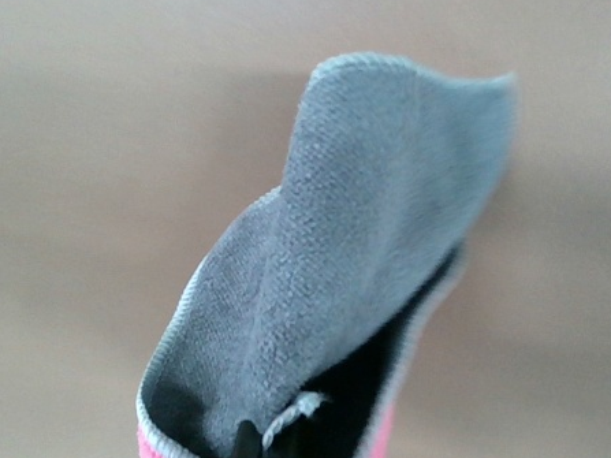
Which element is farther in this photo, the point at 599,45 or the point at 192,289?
the point at 599,45

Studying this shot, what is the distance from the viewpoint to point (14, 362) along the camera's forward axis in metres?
0.336

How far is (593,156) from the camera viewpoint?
24.9 centimetres

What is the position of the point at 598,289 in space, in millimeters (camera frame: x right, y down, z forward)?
(150, 31, 267)

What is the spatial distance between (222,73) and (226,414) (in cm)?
16.7

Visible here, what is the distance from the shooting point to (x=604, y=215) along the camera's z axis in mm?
256

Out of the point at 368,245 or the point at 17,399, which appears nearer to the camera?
the point at 368,245

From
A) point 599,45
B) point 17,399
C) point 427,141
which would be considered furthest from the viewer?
point 17,399

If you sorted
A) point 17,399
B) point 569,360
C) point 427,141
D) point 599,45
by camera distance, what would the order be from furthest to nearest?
1. point 17,399
2. point 569,360
3. point 599,45
4. point 427,141

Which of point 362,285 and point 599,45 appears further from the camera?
point 599,45

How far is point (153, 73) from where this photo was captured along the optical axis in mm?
269

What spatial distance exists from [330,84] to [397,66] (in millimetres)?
22

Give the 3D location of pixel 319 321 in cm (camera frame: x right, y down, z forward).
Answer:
(0.4, 2.9, 16.4)

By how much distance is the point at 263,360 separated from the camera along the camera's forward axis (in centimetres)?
16.5

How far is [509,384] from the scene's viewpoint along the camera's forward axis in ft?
0.950

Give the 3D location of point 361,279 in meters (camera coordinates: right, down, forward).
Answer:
(0.018, 0.016, 0.168)

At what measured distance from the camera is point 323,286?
0.164 metres

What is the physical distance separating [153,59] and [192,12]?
0.098 feet

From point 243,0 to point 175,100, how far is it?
2.31 inches

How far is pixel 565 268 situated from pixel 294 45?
0.571ft

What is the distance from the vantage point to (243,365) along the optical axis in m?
0.173

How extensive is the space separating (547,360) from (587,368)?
0.85 inches

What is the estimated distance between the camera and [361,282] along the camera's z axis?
169 mm
